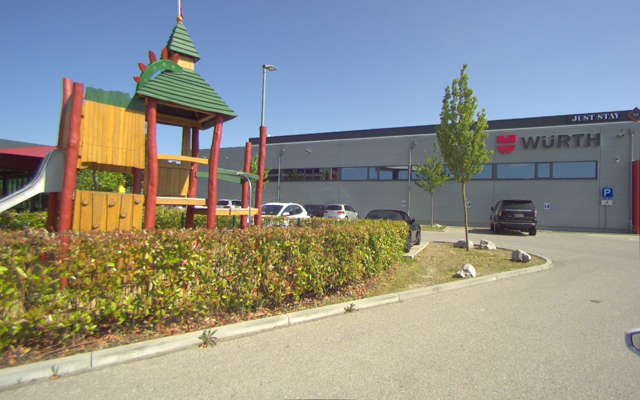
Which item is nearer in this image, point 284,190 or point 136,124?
point 136,124

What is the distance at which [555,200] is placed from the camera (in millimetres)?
22166

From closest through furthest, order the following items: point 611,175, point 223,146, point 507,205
point 507,205, point 611,175, point 223,146

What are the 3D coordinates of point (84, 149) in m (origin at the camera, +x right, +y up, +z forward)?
(-3.99, 0.85, 5.51)

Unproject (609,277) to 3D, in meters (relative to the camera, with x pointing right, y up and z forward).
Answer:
(6.18, -1.54, 7.07)

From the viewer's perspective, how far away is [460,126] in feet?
34.6

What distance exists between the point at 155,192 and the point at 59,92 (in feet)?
8.04

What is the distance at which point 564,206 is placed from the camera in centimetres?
2182

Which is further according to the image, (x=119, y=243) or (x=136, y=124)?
(x=136, y=124)

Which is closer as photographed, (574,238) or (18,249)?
(18,249)

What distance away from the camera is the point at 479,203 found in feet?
78.8

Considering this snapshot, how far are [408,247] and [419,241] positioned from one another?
78.5 inches

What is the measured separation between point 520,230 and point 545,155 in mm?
6835

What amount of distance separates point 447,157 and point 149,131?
9113 mm

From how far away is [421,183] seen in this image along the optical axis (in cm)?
2288

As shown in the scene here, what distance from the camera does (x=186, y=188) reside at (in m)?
7.83

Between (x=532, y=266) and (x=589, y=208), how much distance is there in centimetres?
1834

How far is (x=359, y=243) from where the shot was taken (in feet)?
17.6

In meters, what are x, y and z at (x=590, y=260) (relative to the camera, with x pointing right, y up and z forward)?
(7.49, -1.57, 9.18)

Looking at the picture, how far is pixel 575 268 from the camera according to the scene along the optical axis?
801 centimetres

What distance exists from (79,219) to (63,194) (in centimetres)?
44

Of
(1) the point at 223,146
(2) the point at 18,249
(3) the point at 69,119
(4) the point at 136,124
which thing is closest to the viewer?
(2) the point at 18,249

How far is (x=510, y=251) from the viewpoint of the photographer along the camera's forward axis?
9.17 m
